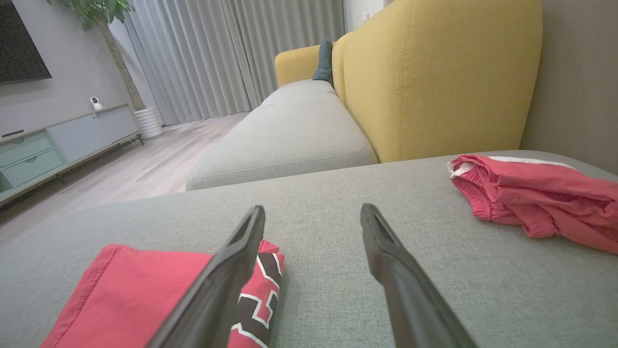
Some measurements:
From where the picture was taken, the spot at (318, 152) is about 0.64 m away.
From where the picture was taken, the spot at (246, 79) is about 3.58 m away.
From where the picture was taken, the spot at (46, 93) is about 2.06 m away.
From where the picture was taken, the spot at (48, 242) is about 0.40 m away.
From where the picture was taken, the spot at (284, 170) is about 0.64 m away.
